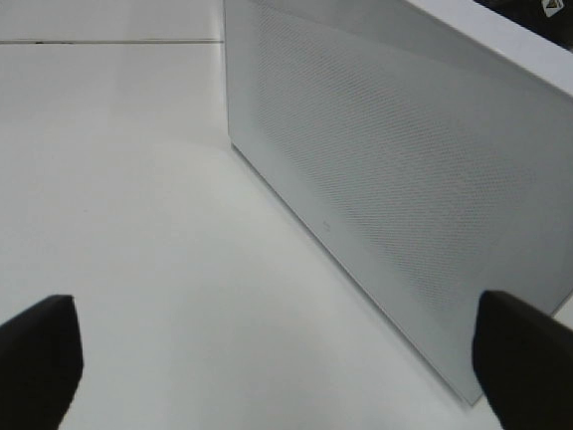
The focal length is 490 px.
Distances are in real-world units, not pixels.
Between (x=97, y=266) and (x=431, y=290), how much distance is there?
0.28 metres

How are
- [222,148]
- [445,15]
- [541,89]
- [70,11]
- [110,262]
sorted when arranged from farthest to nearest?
[70,11] → [222,148] → [110,262] → [445,15] → [541,89]

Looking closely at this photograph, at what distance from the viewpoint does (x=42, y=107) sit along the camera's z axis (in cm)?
58.6

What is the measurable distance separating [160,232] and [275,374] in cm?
17.6

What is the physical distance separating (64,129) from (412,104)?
43.0 cm

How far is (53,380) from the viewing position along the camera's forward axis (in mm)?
107

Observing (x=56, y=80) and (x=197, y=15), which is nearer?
(x=56, y=80)

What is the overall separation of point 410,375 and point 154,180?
31.0 cm

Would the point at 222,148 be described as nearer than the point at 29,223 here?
No

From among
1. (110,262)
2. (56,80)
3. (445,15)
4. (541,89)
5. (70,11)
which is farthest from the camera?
(70,11)

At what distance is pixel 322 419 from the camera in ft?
1.18

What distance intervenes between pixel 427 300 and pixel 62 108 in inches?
18.66

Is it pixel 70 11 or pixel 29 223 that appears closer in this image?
pixel 29 223

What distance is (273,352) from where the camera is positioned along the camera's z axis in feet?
1.29

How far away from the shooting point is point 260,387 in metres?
0.37

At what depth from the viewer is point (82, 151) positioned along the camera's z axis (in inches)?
21.18

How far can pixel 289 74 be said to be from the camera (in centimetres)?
38.1

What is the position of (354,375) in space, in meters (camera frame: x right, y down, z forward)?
(0.052, 0.123, 0.382)

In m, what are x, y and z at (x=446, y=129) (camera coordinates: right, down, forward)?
(0.088, -0.047, 0.271)

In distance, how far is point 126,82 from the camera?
2.053 feet

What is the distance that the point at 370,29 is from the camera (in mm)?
288

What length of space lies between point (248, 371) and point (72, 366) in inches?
10.98

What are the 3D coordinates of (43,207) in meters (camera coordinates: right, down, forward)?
(-0.239, -0.007, 0.483)
